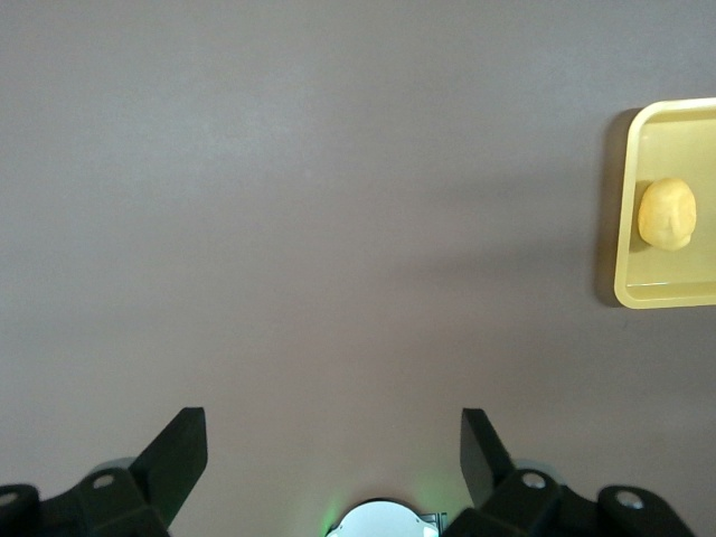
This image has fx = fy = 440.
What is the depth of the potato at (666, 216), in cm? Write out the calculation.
True span: about 8.5 cm
Edge pixels: (658, 247), (677, 179)
Span in pixels = sqrt((677 - 658)^2 + (247 - 179)^2) = 71 px
Distance from the camera = focal length * true span / span in pixels = 440 * 8.5 / 71 = 52.7 cm
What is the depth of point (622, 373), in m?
0.626
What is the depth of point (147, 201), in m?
0.585
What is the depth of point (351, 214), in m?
0.580
